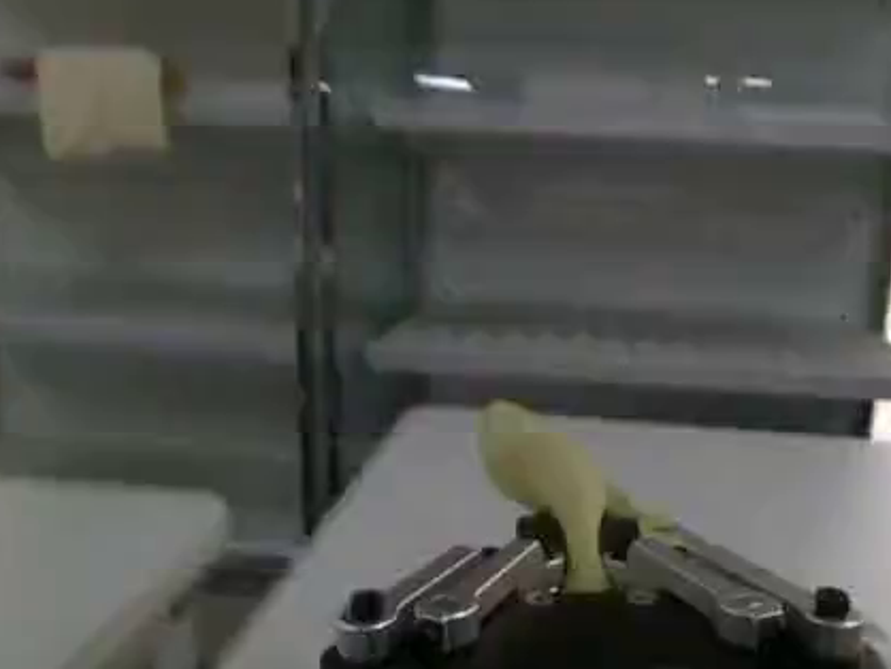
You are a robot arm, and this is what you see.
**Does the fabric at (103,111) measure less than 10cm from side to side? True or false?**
False.

